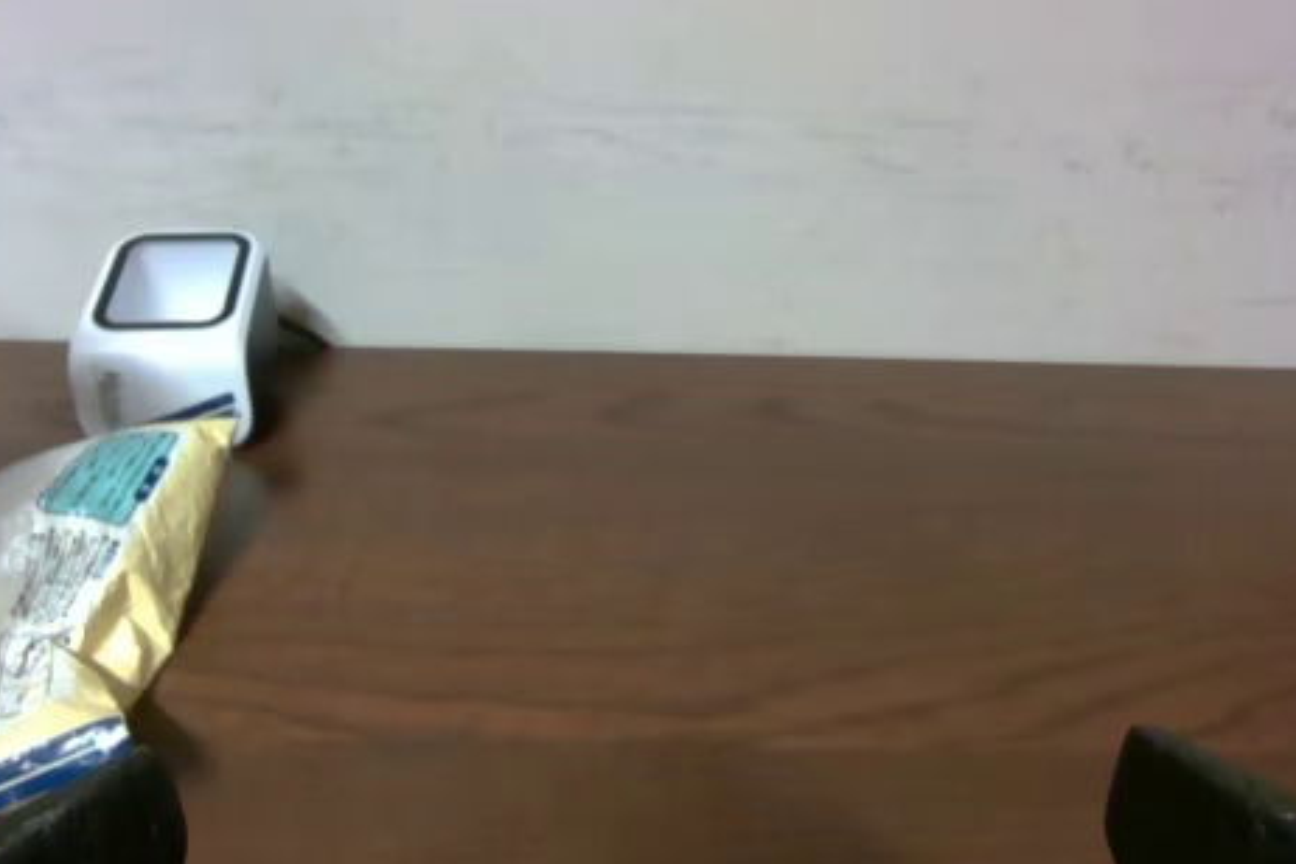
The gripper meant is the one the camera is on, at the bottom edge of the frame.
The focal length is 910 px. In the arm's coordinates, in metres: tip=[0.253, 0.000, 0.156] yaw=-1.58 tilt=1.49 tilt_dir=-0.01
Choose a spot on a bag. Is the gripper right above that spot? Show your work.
Bag: at (7, 626)
Going straight down, the gripper lands: below the image
Offset right in the image ≈ -0.212 m
Offset up in the image ≈ 0.176 m
Image right, in the arm's axes = (cos(yaw), sin(yaw)) = (cos(-1.58), sin(-1.58)) = (-0.009, -1.000)
Image up, in the arm's axes = (-sin(yaw), cos(yaw)) = (1.000, -0.009)
Move = offset right * image right + offset up * image up = -0.212 * (-0.009, -1.000) + 0.176 * (1.000, -0.009) = (0.178, 0.210) m
New position = tip + move = (0.253, 0.000) + (0.178, 0.210) = (0.431, 0.210) m
Length of the move = sqrt(0.178^2 + 0.210^2) = 0.275 m
Lined up (within 0.02 m)? 0.275 >= 0.02, so no
